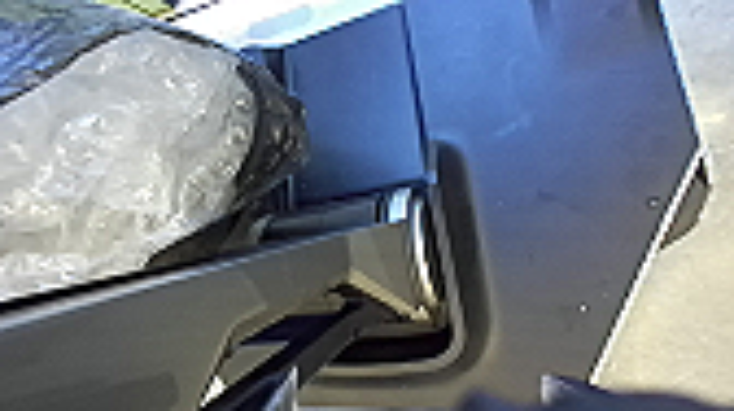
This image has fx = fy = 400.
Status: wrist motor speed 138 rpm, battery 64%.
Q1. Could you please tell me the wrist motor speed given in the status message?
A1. 138 rpm

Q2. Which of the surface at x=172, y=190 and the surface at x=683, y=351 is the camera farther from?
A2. The surface at x=683, y=351

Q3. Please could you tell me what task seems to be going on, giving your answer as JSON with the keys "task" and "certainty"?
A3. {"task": "unclear; possibly handling or moving an item wrapped in plastic", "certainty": "low"}

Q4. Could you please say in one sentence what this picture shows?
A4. It is a blurry close-up of dark, smooth panels and a bar-like part with a shiny rounded end, next to a bulky item that looks wrapped in clear, crinkled plastic.

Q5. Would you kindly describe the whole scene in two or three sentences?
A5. A bulky item that looks wrapped in crinkly clear and dark plastic fills the left side, above a long grey bar that ends in a shiny rounded part. The middle and right are taken up by a smooth, dark bluish-grey surface with a rounded recess. A pale, brightly lit surface can be seen along the right edge.

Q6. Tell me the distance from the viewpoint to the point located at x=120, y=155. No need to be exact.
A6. 8 inches

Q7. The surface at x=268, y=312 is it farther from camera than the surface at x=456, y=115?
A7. No

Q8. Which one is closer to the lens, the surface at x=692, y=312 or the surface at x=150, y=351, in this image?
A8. The surface at x=150, y=351

